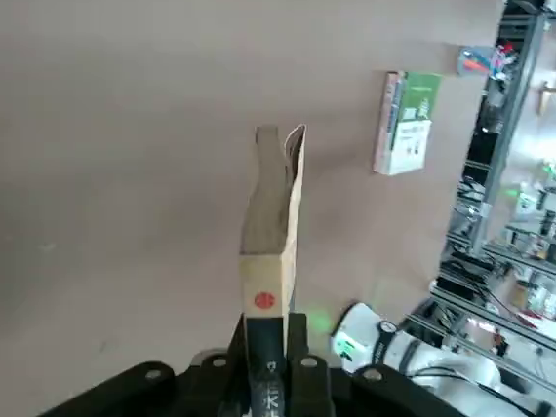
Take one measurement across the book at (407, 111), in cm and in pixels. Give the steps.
Real size: about 23.7 cm
Endpoints: (398, 172), (414, 72)
Apparent size = sqrt((414 - 398)^2 + (172 - 72)^2) = 101 px
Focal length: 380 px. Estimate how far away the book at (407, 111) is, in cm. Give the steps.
Distance from the camera = focal length * real size / apparent size = 380 * 23.7 / 101 = 89.2 cm
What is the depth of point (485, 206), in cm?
206.7
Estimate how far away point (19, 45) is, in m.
0.354
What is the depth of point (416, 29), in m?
0.874
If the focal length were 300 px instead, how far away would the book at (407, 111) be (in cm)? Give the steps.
Distance from the camera = focal length * real size / apparent size = 300 * 23.7 / 101 = 70.4 cm
